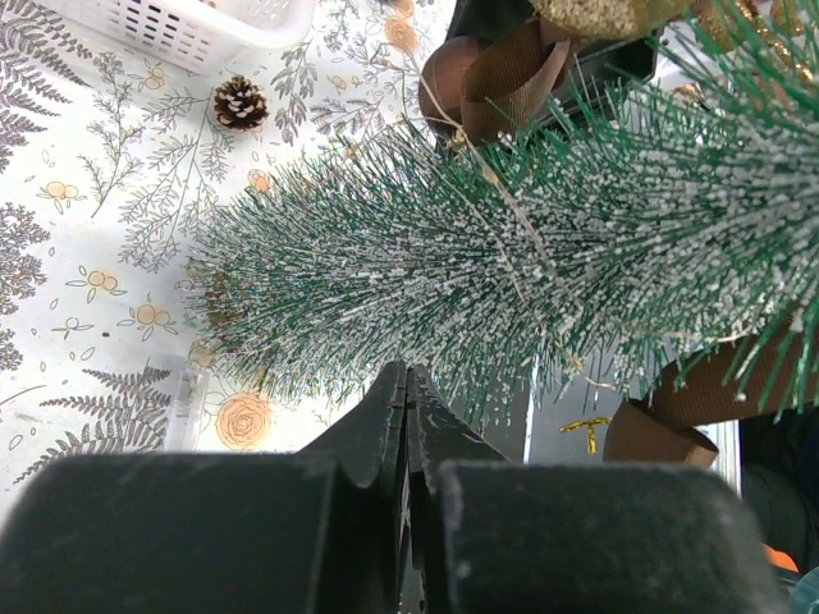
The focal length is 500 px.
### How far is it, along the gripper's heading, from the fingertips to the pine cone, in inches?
10 inches

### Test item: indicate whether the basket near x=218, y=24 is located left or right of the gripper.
left

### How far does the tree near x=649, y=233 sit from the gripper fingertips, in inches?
3 inches

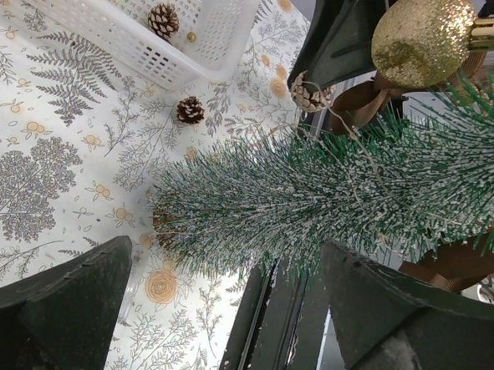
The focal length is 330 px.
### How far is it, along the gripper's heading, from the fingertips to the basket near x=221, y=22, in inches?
16 inches

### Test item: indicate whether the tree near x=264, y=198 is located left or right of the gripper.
right

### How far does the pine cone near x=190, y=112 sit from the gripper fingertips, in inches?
13 inches

